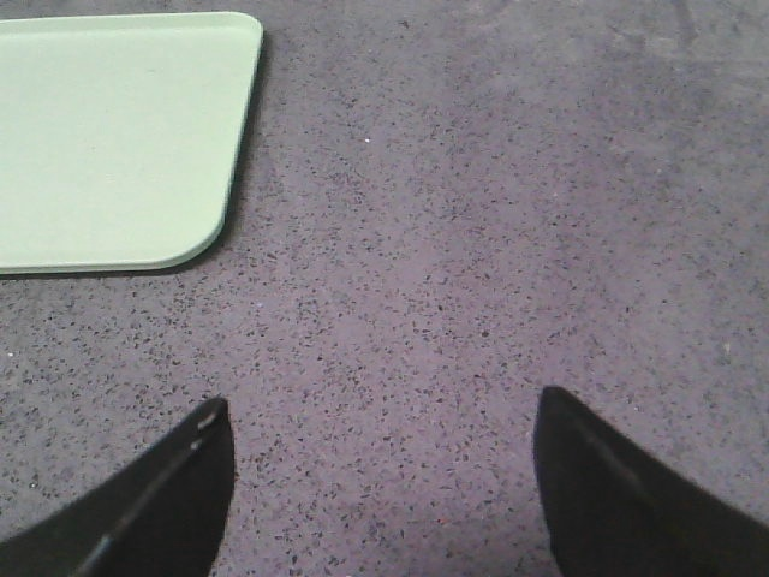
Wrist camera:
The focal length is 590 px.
With respect to the fingers, the green tray at (124, 107) is located on the left.
In the eye-in-hand camera, the up/down gap between the gripper's aim and the green tray at (124, 107) is 0.034m up.
The camera is separated from the green tray at (124, 107) by 0.419m.
